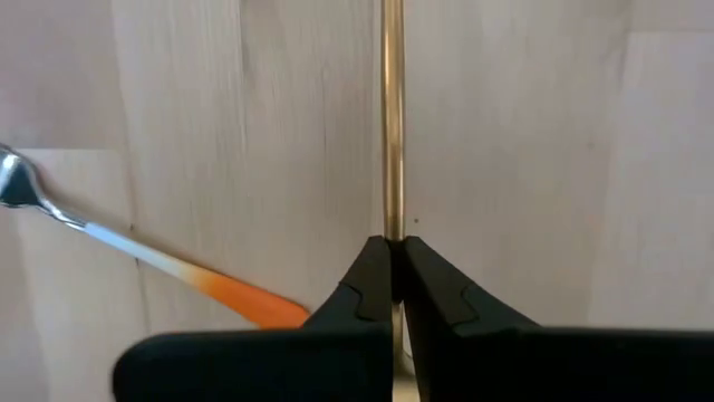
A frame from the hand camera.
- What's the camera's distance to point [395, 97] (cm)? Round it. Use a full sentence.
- Point [395, 97] appears at a camera distance of 14 centimetres.
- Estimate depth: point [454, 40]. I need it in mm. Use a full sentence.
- Point [454, 40] sits 132 millimetres from the camera.
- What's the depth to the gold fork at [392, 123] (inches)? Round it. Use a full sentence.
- The distance between the lens and the gold fork at [392, 123] is 5 inches.
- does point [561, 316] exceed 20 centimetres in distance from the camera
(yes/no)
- No.
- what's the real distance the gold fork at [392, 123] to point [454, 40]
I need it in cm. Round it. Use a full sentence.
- Taking depth into account, the gold fork at [392, 123] and point [454, 40] are 4 centimetres apart.
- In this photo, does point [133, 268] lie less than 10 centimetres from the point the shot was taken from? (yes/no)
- No.
